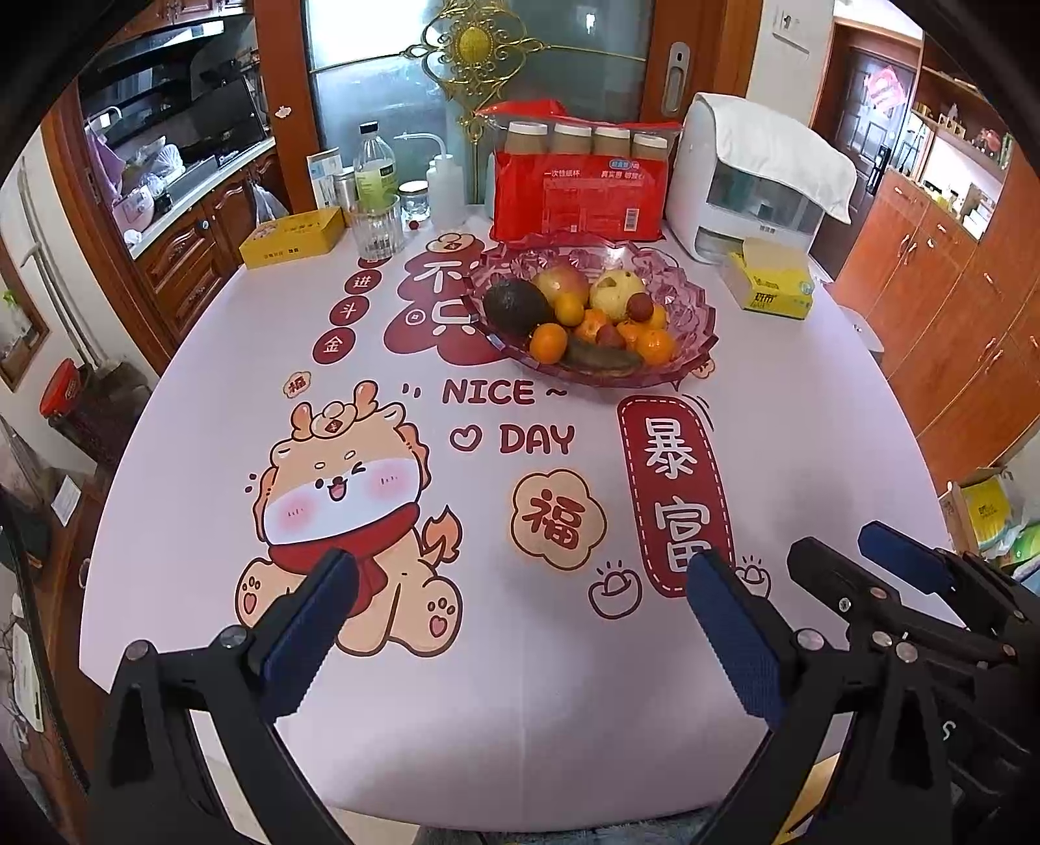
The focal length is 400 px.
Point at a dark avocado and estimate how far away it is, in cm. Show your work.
Position in the image: (514, 305)
Opposite edges: (500, 279), (531, 333)
Span in pixels = sqrt((531 - 500)^2 + (333 - 279)^2) = 62 px
True span ≈ 6.0 cm
Depth = focal length * true span / span in pixels = 400 * 6.0 / 62 = 38.7 cm
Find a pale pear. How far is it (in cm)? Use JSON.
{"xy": [616, 294], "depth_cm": 41.1}
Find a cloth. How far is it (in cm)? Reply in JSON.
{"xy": [776, 144], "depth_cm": 36.5}
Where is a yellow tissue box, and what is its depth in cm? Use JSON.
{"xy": [769, 282], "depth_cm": 47.6}
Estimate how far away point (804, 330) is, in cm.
49.9
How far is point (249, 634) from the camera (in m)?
0.067
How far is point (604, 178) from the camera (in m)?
0.489
